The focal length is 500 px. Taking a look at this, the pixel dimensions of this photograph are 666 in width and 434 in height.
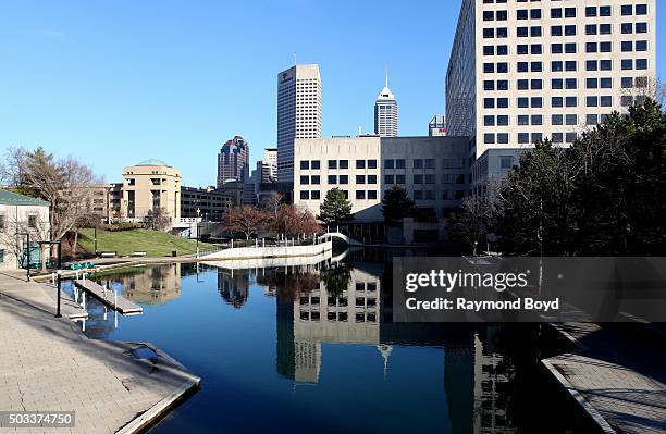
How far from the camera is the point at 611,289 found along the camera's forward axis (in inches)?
1062

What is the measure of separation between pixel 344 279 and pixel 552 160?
896 inches

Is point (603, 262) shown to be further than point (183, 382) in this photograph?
Yes

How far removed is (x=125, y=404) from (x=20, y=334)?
10.8 m

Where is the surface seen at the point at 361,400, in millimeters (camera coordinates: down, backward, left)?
(6275, -17078, -984)

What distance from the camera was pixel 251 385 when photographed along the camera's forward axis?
60.4 ft

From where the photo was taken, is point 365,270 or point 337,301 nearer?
point 337,301

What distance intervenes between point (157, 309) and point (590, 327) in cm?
2564

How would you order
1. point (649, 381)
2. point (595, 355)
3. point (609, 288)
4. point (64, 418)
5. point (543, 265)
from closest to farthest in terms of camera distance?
point (64, 418), point (649, 381), point (595, 355), point (609, 288), point (543, 265)

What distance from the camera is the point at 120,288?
40.9 meters

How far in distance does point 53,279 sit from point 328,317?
82.5 ft

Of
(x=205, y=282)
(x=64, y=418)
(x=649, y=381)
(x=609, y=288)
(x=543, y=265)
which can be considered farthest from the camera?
(x=205, y=282)

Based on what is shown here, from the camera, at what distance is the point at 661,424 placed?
12945 millimetres

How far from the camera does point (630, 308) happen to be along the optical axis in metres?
26.9

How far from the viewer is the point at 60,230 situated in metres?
51.1

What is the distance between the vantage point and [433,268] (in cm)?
5638

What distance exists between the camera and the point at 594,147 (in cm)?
3300

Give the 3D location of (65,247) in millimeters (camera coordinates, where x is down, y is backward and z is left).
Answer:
(3908, -64188, 34262)

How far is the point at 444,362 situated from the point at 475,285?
21.8m

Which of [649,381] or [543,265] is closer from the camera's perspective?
[649,381]

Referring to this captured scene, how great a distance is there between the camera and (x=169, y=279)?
4872cm

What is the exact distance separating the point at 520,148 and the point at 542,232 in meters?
50.4

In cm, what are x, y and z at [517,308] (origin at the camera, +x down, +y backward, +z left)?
(588, -3222, -1187)
